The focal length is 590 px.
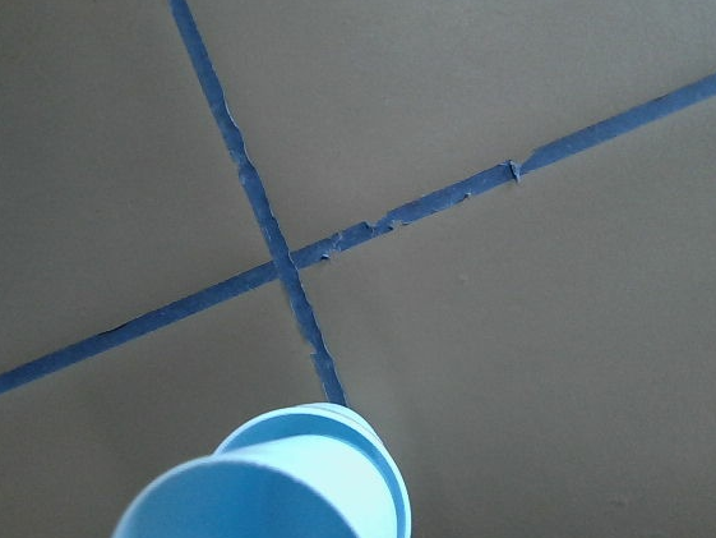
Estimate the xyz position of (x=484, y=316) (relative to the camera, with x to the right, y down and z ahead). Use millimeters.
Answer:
(62, 23, 292)

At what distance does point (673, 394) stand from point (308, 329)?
0.580ft

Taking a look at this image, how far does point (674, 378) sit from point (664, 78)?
0.147 metres

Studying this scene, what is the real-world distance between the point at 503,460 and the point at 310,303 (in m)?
0.121

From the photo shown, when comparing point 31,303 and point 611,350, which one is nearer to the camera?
point 611,350

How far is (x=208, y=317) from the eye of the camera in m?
0.303

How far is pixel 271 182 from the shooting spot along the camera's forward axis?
308mm

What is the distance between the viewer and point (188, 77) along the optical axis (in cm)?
31.8

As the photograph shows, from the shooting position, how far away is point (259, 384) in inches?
11.71

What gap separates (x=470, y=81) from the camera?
30.5cm

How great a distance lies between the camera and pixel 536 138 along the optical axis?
0.980 ft

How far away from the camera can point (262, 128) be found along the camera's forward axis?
1.022ft

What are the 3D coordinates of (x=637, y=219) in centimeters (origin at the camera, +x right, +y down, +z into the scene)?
(13.6, -2.4, 29.1)

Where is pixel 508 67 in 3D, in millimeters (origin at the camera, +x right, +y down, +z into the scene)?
(77, -103, 304)

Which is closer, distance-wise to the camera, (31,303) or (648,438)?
(648,438)

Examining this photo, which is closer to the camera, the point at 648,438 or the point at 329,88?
the point at 648,438

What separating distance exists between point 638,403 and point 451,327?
0.308ft

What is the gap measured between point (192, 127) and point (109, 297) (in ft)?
0.330

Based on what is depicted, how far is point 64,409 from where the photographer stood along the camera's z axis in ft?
1.000

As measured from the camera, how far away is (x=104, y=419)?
30.2cm

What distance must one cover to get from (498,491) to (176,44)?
0.285 m
